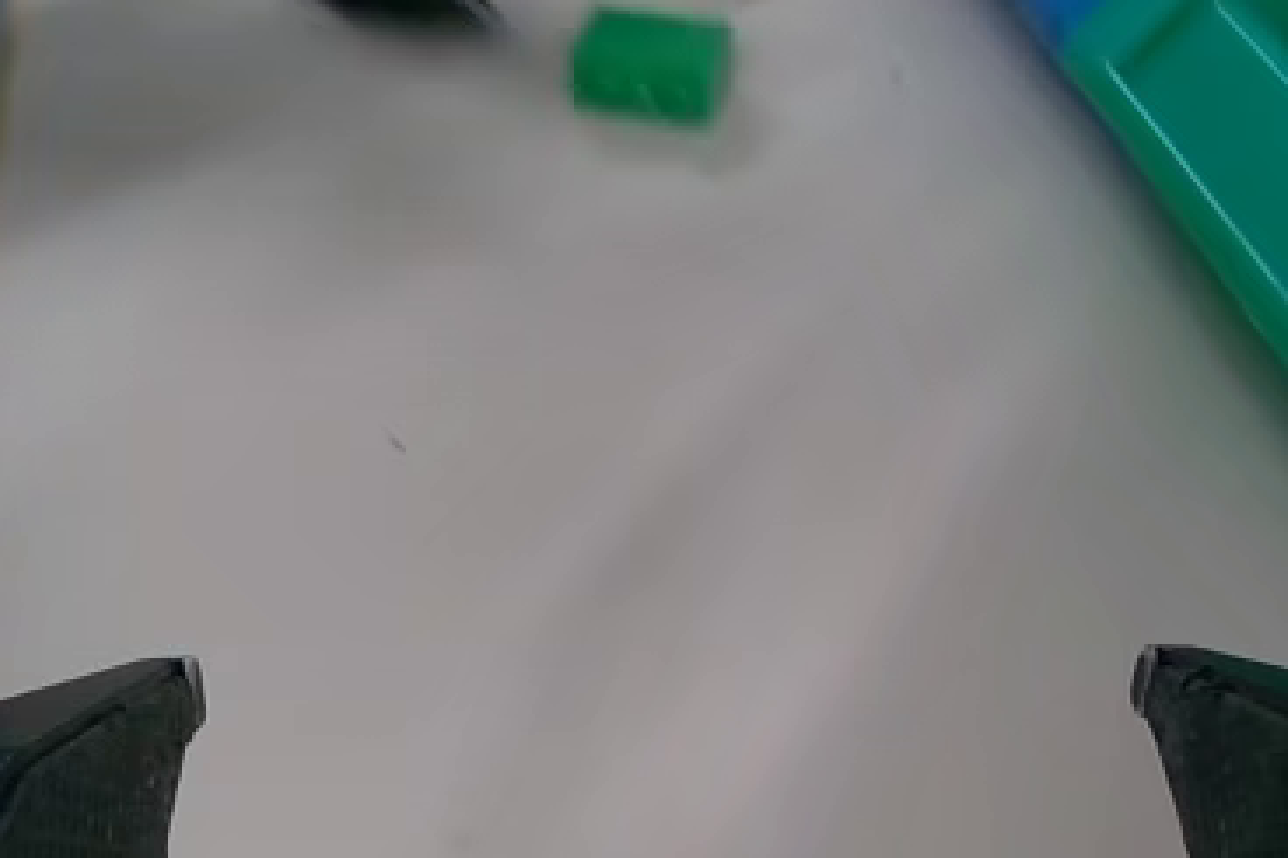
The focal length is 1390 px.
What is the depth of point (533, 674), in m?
0.214
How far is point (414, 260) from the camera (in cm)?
27.1
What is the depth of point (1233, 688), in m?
0.091
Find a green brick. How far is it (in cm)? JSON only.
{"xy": [649, 64], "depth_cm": 29.0}
